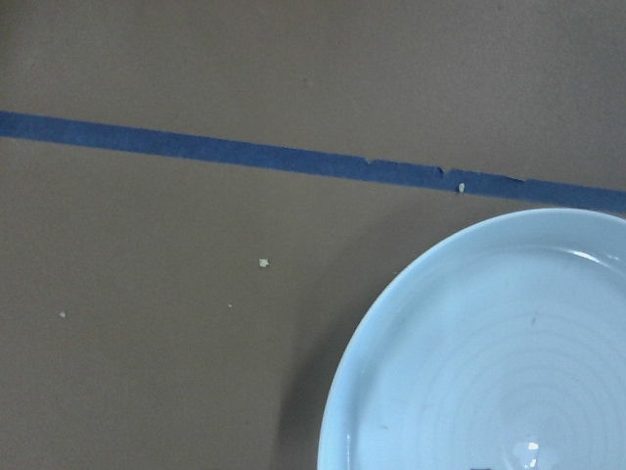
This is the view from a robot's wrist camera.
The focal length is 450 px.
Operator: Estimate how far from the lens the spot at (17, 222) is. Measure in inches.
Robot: 6.7
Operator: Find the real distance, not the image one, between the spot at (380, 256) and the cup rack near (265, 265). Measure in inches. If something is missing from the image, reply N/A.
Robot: N/A
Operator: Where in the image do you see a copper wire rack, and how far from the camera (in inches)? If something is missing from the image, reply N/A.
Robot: N/A
